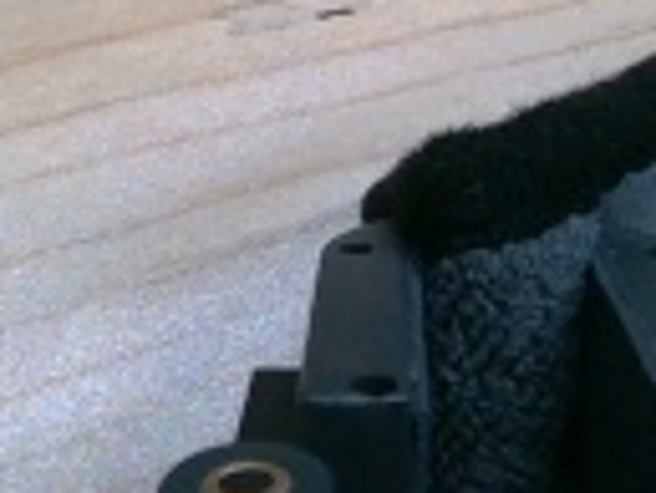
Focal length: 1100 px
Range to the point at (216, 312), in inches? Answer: About 4.4 in.
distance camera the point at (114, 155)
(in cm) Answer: Close to 11.9 cm.
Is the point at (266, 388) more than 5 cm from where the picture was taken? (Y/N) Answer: Y
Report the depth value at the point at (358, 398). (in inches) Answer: The point at (358, 398) sits about 2.9 in away.
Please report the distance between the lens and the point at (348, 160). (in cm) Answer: The camera is 12.5 cm from the point at (348, 160).
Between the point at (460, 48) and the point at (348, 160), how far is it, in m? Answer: Around 0.025 m.
